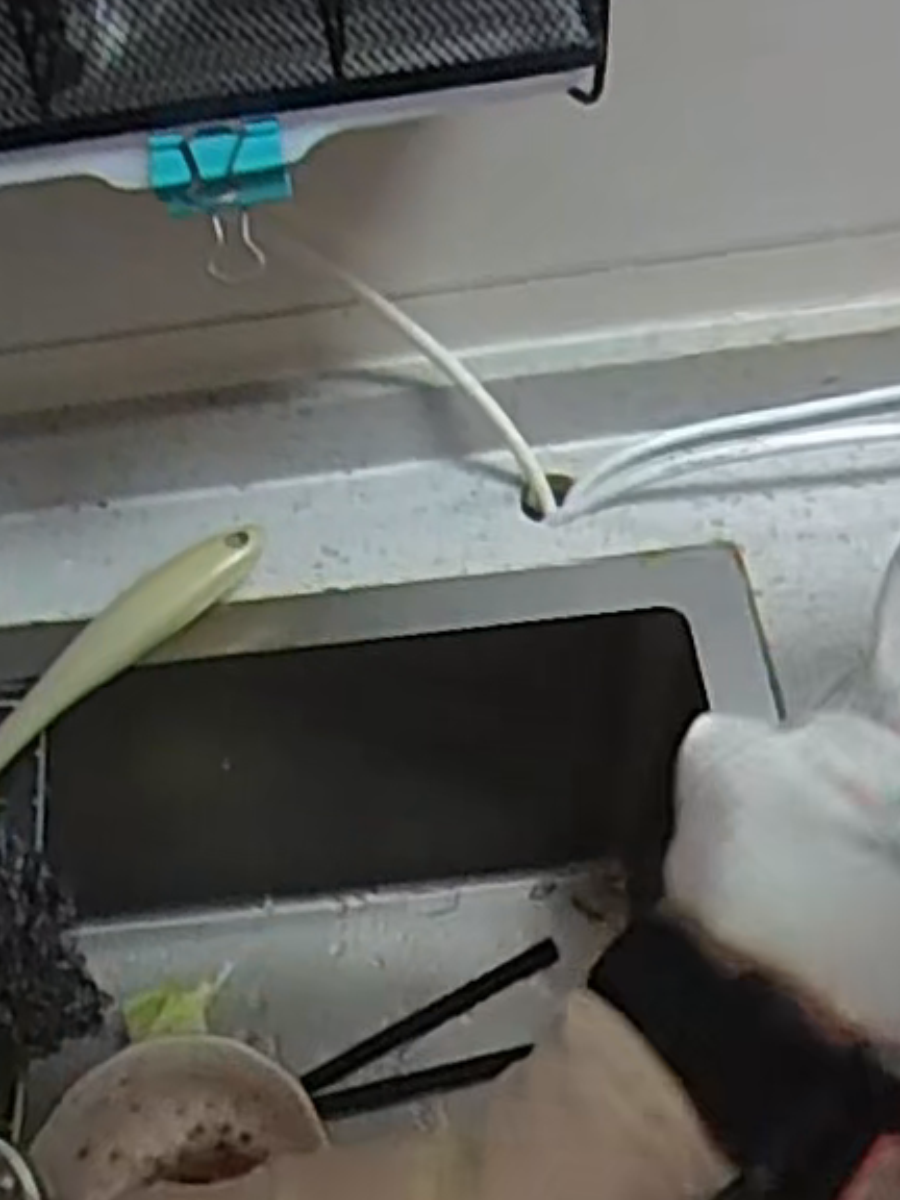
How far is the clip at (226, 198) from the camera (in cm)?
33.3
